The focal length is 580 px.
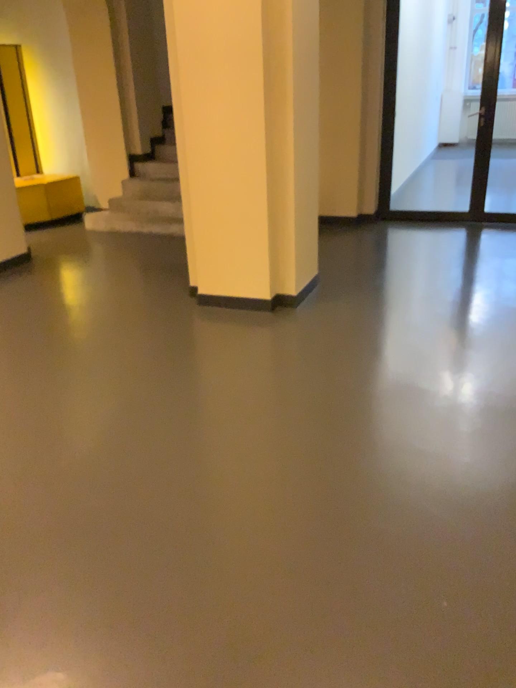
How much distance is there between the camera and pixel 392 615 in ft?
5.32

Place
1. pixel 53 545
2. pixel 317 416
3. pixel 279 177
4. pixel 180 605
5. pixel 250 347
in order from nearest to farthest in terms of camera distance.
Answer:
pixel 180 605 → pixel 53 545 → pixel 317 416 → pixel 250 347 → pixel 279 177

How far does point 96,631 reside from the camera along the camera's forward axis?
5.27ft

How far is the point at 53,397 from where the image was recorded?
288 centimetres

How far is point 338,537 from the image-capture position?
1.91 meters

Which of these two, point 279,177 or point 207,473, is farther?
point 279,177

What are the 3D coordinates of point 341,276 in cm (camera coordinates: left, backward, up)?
(-65, -448, 46)

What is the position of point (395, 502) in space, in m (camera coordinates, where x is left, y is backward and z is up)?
(-0.49, -2.06, -0.59)

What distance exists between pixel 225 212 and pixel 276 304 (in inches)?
27.3

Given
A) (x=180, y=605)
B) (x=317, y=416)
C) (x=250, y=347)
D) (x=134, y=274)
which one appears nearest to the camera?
(x=180, y=605)

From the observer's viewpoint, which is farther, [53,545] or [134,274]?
[134,274]

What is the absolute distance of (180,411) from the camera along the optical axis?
8.96 feet

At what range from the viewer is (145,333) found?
362 centimetres

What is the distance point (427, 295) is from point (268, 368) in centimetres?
149

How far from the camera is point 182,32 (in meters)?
3.34

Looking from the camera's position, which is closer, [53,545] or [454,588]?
[454,588]

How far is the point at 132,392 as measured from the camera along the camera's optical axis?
291 cm

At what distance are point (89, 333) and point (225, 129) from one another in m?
1.52

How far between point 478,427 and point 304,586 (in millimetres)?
1166

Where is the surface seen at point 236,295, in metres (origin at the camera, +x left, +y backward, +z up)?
(0.14, -3.94, 0.28)

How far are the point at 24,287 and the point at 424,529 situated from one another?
12.4ft

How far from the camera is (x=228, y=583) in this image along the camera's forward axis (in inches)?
68.9

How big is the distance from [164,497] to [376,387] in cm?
122
